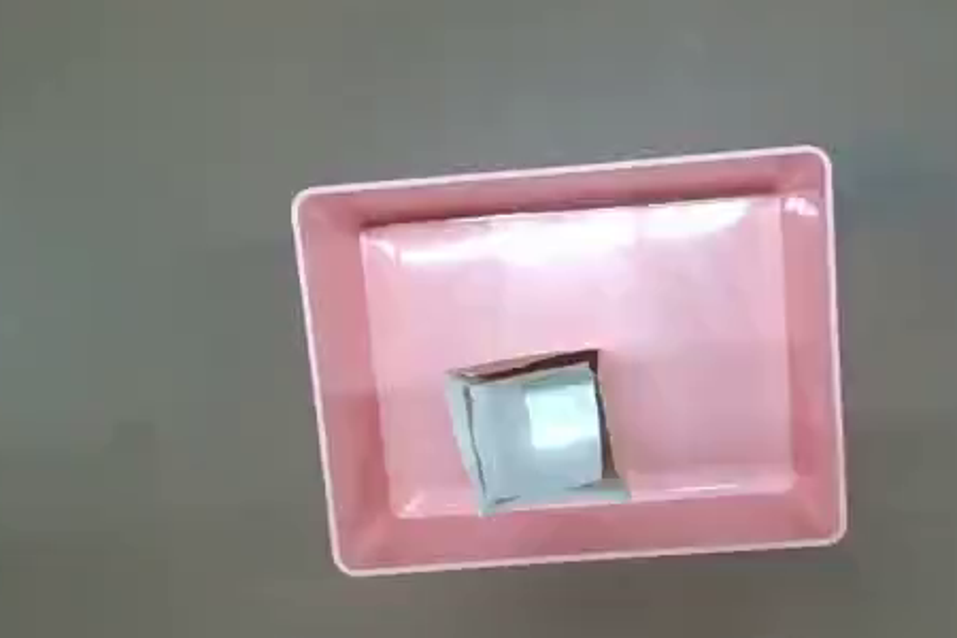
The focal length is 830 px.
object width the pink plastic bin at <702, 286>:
32.2cm
